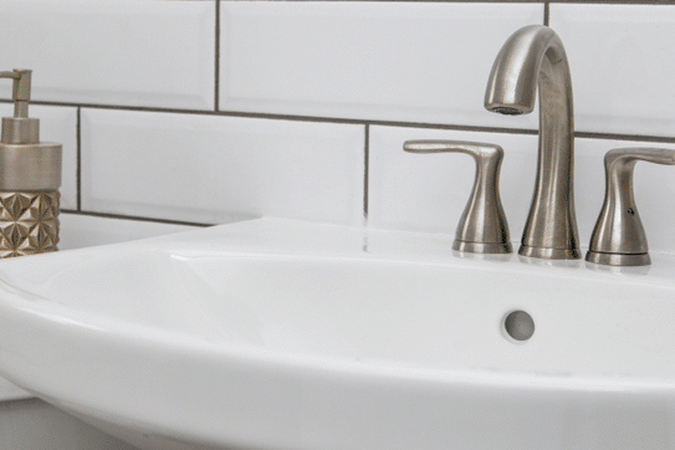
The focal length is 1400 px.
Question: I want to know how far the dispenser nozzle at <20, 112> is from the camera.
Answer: 1212 mm

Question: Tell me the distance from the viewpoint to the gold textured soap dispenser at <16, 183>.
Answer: 1189 mm

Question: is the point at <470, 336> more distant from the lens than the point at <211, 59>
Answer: Nope

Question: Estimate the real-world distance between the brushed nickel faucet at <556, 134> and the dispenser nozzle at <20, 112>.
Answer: 463 mm

